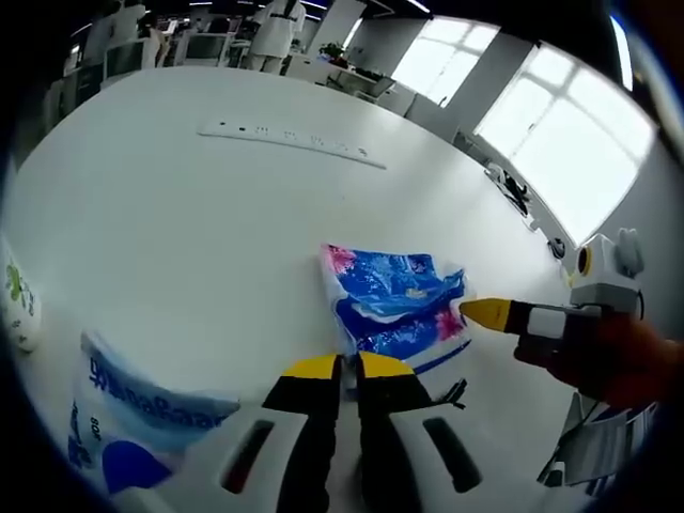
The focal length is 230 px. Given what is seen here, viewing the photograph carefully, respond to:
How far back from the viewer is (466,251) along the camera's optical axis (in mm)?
297

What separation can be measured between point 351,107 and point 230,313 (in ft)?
2.128

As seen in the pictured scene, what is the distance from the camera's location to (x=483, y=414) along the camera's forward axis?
5.57 inches

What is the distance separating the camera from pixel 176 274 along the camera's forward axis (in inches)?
4.50

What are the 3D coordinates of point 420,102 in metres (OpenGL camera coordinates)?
(0.487, 1.042, -1.225)

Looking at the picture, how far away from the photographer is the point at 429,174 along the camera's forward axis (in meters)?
0.438

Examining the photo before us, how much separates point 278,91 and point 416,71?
12.604 ft

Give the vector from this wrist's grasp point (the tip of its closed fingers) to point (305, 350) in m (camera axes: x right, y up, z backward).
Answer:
(-0.024, -0.007, -0.002)

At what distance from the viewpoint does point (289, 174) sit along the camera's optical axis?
0.741 ft

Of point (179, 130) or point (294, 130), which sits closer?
point (179, 130)

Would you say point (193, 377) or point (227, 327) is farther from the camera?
point (227, 327)

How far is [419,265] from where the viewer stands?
0.209 m

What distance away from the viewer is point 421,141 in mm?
646

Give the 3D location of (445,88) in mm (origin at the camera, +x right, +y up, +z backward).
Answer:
(1396, 2424, -2394)

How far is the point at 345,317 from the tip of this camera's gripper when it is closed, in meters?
0.015

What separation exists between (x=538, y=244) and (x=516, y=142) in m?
1.777

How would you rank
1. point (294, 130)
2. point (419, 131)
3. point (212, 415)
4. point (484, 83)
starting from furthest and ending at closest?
point (484, 83)
point (419, 131)
point (294, 130)
point (212, 415)

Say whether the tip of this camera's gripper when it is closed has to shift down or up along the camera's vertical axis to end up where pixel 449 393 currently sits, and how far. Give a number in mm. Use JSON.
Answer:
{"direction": "down", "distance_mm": 47}

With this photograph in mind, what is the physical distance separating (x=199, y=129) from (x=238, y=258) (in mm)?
215

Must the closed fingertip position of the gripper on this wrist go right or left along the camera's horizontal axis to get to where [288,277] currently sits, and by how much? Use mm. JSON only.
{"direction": "left", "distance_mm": 40}

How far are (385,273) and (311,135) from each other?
25.6 cm

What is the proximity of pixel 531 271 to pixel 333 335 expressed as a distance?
55.9 cm

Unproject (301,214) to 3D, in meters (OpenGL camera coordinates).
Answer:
(-0.042, 0.036, -0.197)

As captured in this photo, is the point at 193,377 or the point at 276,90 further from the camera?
the point at 276,90

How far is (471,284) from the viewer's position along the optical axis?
252 millimetres

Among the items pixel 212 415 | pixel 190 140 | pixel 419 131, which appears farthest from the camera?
pixel 419 131

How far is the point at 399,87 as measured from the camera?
2896 mm
